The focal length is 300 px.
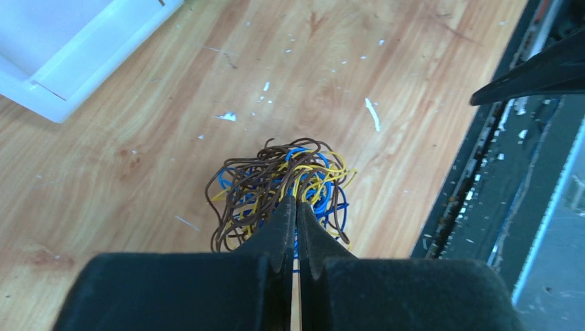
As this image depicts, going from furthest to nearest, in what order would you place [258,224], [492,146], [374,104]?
1. [492,146]
2. [374,104]
3. [258,224]

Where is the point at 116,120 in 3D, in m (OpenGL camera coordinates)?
(-0.137, 0.037, -0.224)

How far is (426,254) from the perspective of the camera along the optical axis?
32.3 cm

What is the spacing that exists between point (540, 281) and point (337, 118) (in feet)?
1.094

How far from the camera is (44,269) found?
21.3 centimetres

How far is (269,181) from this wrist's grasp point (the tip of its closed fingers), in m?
0.037

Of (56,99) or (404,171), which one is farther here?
(404,171)

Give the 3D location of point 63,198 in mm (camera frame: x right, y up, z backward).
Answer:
(-171, -22, -215)

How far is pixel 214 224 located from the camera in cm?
24.8

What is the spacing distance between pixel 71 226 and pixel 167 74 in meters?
0.135

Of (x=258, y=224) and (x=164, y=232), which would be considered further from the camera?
(x=164, y=232)

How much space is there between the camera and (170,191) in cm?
23.7

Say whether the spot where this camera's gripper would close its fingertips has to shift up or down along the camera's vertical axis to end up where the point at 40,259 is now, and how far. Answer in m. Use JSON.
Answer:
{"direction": "down", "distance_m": 0.047}

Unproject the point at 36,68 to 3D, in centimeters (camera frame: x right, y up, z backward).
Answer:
(-18.3, 7.0, -20.6)

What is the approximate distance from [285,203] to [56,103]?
161mm

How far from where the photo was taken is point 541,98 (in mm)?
361

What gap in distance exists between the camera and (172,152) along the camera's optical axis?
0.237m

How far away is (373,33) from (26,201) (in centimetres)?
31.7

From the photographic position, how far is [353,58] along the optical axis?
0.928 ft

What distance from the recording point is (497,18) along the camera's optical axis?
0.336 m

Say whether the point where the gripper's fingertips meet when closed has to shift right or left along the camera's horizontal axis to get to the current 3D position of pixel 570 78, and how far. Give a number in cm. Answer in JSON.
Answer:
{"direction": "right", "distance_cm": 12.8}

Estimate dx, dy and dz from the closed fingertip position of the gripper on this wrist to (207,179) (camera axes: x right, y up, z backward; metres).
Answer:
(-0.073, 0.009, -0.096)

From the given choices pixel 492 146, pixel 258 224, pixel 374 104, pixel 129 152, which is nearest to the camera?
pixel 258 224

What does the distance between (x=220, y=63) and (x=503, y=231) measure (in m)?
0.358

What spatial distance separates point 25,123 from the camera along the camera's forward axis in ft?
0.678

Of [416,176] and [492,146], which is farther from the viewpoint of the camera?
[492,146]

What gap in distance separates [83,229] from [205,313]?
243 millimetres
